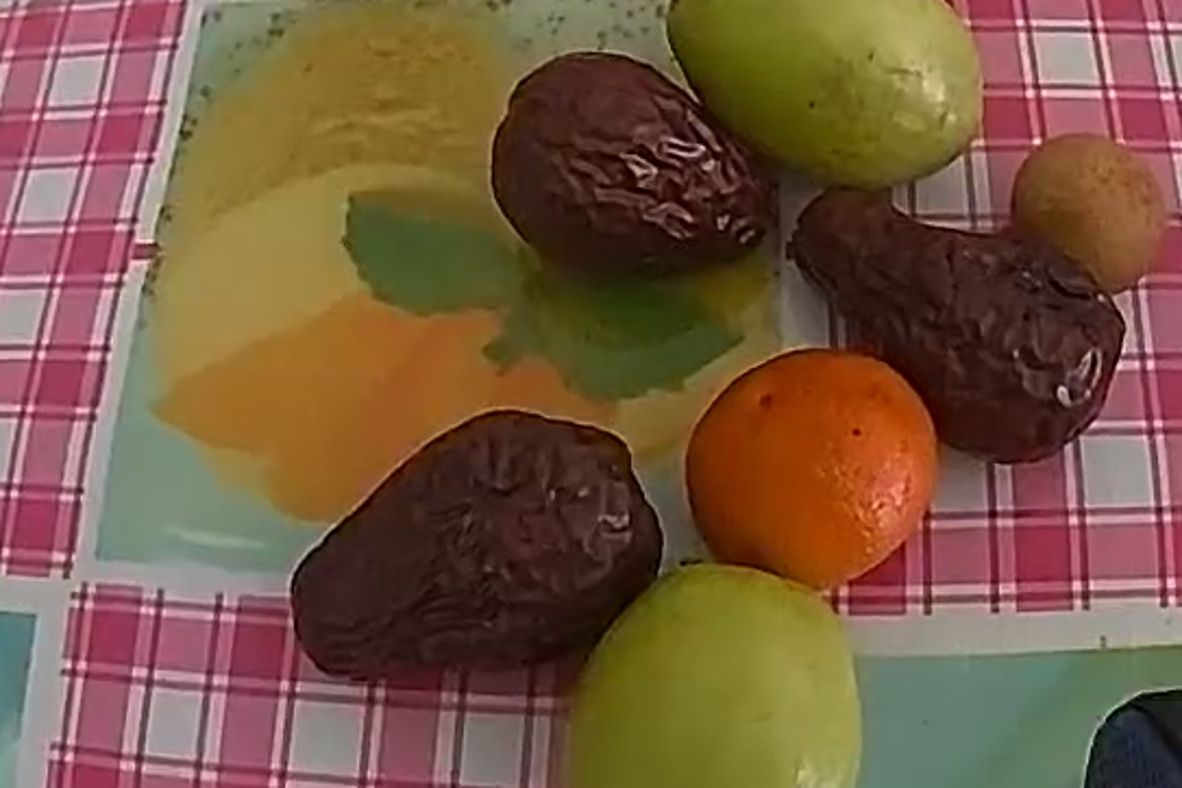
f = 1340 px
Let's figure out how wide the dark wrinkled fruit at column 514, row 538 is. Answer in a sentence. Side to side, the width of the dark wrinkled fruit at column 514, row 538 is about 3.5 centimeters.
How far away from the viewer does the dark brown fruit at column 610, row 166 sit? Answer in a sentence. From the viewpoint of this photo, the dark brown fruit at column 610, row 166 is 20.4 centimeters away.
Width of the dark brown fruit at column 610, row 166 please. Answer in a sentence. The real-world width of the dark brown fruit at column 610, row 166 is close to 4.1 centimeters.
